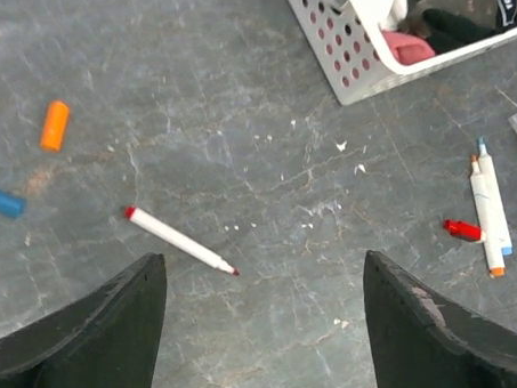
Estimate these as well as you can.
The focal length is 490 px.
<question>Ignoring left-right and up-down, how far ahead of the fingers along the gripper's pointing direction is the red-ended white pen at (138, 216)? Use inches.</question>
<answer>4.6 inches</answer>
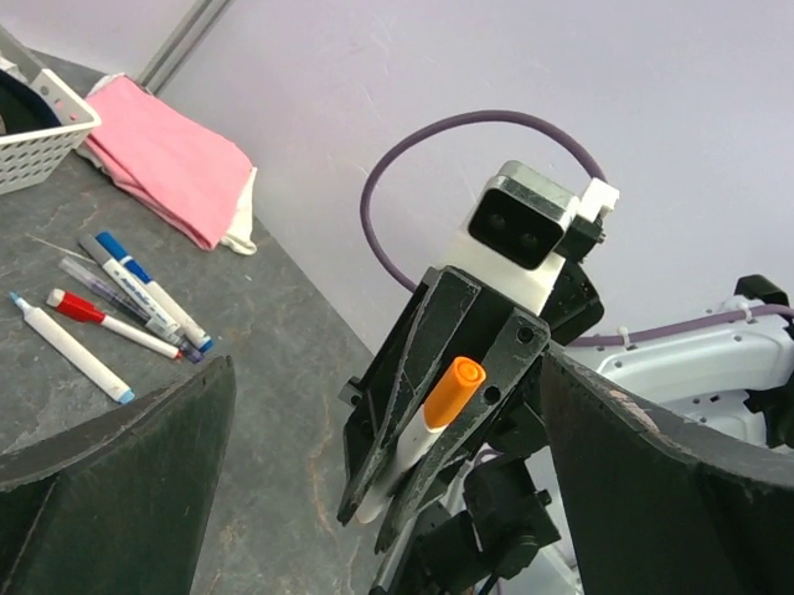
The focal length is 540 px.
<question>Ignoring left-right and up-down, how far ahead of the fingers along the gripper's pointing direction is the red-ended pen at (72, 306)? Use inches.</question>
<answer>6.9 inches</answer>
